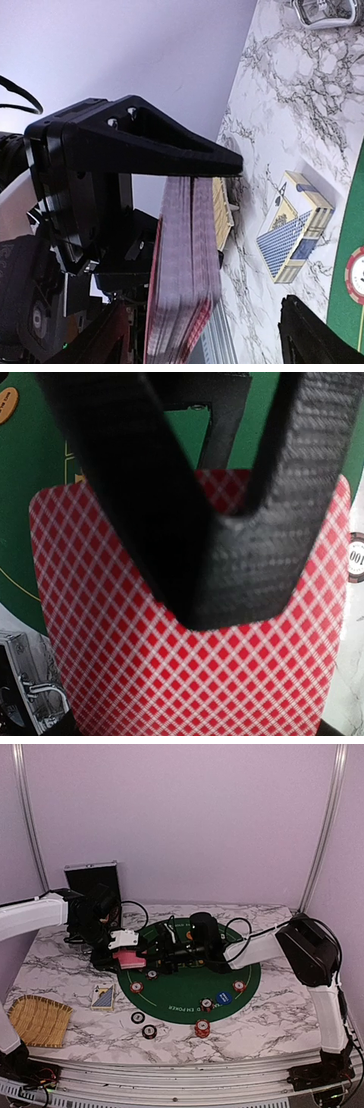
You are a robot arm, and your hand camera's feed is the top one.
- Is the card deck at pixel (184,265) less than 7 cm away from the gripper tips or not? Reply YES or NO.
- YES
